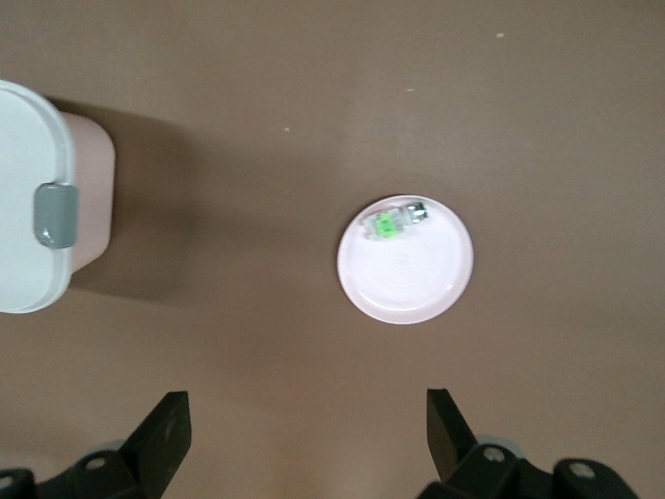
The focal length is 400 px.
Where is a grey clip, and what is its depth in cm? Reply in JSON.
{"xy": [55, 214], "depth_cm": 40.0}
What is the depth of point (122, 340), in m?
0.607
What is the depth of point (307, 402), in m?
0.630
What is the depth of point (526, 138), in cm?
53.2
